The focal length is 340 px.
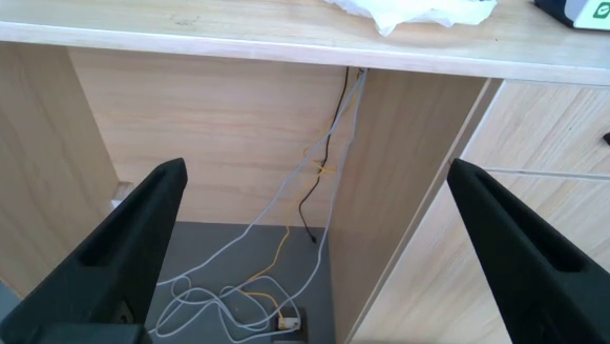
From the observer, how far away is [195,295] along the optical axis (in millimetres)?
1173

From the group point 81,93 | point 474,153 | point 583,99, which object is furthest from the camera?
point 81,93

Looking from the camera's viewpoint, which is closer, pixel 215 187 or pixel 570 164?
pixel 570 164

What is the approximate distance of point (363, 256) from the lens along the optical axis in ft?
2.86

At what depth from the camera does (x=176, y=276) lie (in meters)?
1.21

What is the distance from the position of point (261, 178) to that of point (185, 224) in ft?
1.28

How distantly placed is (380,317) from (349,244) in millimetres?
236

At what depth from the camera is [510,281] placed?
104mm

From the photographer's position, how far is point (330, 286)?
1232 millimetres

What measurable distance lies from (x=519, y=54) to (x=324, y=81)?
613mm

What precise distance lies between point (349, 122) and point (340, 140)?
7.1 cm

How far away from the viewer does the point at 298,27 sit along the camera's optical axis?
1.205 feet

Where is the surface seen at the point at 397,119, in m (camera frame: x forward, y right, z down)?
(0.695, 0.179, -0.101)

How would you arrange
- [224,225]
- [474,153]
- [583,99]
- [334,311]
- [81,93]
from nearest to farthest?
[583,99] < [474,153] < [81,93] < [334,311] < [224,225]

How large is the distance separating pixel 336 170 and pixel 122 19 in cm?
88.1

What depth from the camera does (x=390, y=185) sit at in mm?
714

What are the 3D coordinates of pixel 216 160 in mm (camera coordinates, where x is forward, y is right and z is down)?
(1144, -287, -37)

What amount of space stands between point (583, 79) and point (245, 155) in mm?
893

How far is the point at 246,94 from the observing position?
0.97 m

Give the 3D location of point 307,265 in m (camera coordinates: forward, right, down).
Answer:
(1.274, 0.008, 0.341)

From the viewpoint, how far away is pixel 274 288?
1210 mm

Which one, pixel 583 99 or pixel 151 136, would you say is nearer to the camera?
pixel 583 99

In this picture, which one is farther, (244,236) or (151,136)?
(244,236)
